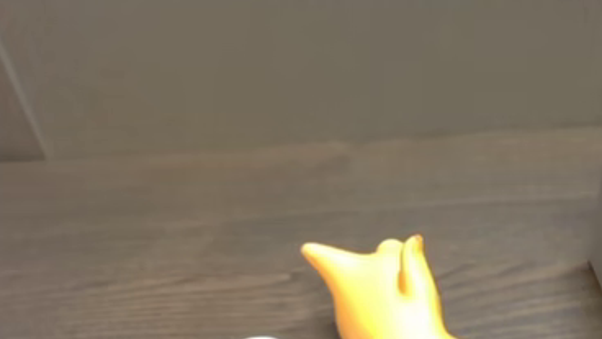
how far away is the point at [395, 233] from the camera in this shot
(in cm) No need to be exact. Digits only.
43

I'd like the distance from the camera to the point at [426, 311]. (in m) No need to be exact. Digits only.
0.26

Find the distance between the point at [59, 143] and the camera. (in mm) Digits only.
675

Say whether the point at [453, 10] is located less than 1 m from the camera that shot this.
Yes.

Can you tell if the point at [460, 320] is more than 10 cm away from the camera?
Yes.

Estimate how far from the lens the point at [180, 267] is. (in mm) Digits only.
440

